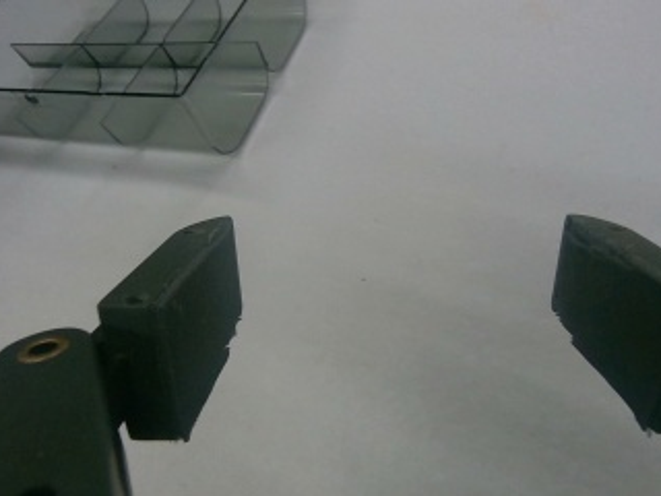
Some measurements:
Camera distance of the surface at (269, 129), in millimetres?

231 millimetres.

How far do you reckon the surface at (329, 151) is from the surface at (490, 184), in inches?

My estimate is 3 inches.

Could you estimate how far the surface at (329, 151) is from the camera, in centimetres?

21 centimetres or so.

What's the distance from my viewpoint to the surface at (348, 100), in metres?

Somewhere near 0.23 metres.

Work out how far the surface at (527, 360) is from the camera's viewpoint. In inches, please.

About 6 inches from the camera.

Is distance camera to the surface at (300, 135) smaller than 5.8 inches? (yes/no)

no

